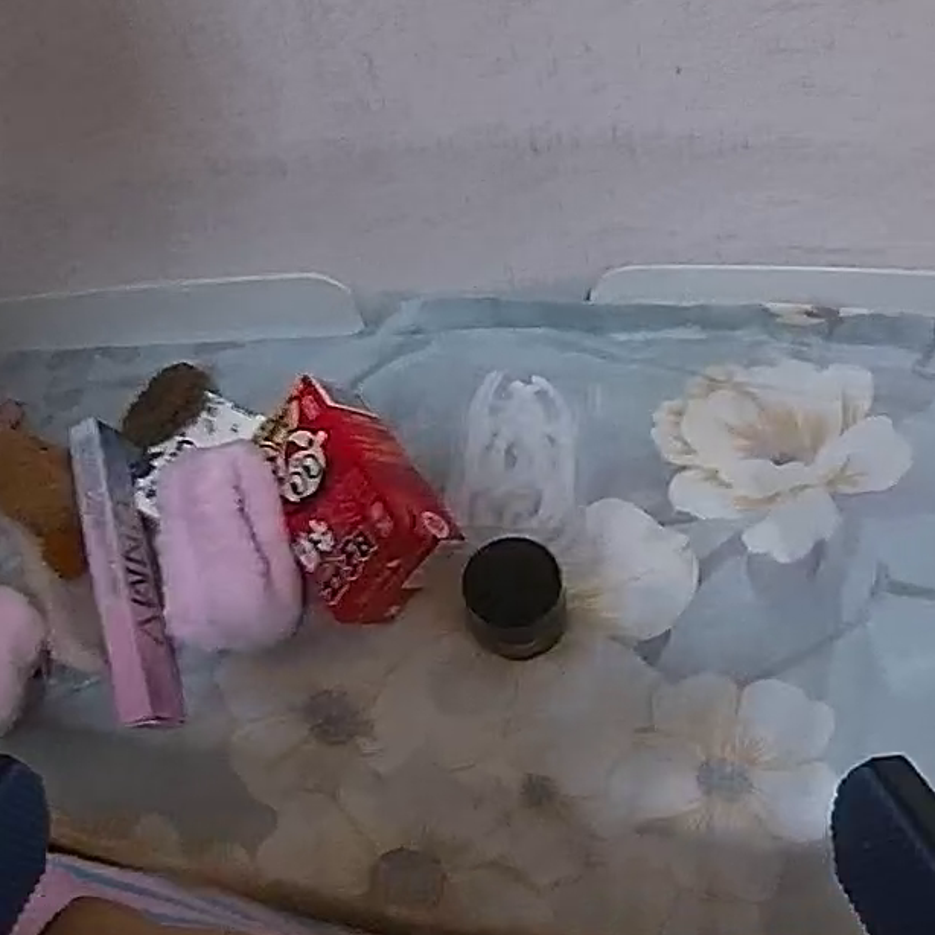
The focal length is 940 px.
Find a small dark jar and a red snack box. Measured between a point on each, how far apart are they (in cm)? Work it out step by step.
Small dark jar: at (513, 597), depth ≈ 31.4 cm
Red snack box: at (361, 500), depth ≈ 32.4 cm
Offset across the image ≈ 6.1 cm
Depth offset = 32.4 − 31.4 = 1.0 cm
Distance = √(offset across the image² + depth offset²) = √(6.1² + 1.0²) = 6.2 cm
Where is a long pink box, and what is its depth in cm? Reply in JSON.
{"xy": [124, 593], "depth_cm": 33.9}
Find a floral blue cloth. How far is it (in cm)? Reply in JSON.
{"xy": [894, 617], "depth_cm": 30.4}
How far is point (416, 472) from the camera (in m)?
0.347
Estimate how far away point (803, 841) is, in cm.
27.3
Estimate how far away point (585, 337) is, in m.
0.388
